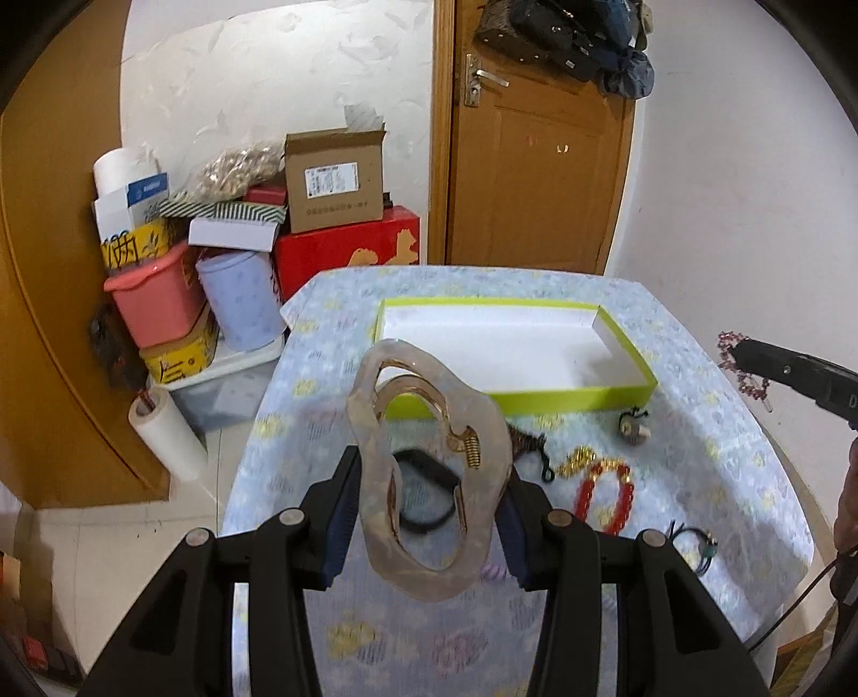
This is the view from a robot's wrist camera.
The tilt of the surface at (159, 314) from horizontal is 85 deg.
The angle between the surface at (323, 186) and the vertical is 0 deg.
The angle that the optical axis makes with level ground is 38 deg.
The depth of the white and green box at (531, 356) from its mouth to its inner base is 3.0 cm.
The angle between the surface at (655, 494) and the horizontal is 0 deg.
